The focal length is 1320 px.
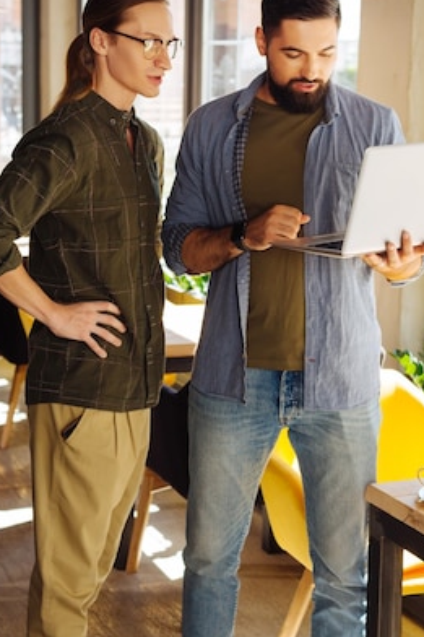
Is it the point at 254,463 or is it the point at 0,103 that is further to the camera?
the point at 0,103

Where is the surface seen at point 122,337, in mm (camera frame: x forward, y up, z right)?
(2806, -40, -190)

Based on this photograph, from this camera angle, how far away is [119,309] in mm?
2793

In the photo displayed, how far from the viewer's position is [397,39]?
467 centimetres

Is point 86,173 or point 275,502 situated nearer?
point 86,173

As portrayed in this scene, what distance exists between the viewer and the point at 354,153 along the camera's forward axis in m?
2.88

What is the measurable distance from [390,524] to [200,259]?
2.35ft

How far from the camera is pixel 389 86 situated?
4741 millimetres

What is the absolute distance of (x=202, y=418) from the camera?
3.02 m

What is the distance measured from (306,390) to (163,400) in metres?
0.93

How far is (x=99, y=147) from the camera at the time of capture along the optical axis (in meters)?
2.74

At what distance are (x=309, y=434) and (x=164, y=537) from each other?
1.96 m

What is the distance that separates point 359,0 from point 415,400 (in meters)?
2.20

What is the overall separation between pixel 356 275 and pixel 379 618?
740 mm

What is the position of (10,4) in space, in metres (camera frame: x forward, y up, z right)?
(8.74, 2.09, -1.34)

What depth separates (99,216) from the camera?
2.75 meters

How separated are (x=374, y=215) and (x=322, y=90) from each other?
0.45 metres

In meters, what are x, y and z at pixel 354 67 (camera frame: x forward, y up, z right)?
(5.47, 1.05, 0.60)

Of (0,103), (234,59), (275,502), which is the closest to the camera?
(275,502)

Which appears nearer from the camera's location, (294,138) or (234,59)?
(294,138)

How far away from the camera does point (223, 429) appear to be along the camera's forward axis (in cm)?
298

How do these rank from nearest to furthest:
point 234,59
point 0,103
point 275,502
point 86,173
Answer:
point 86,173, point 275,502, point 234,59, point 0,103

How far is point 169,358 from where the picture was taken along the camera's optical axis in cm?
430
